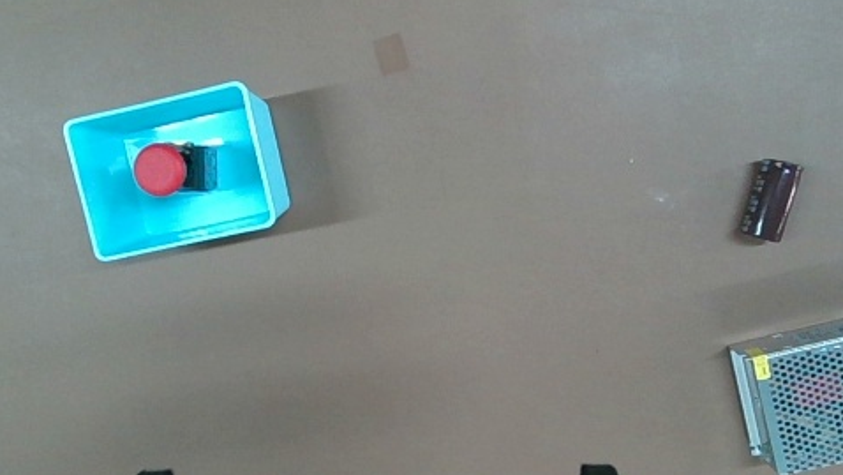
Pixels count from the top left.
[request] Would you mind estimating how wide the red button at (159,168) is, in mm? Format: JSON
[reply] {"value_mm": 38}
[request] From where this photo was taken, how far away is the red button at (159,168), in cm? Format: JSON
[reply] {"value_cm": 49.4}
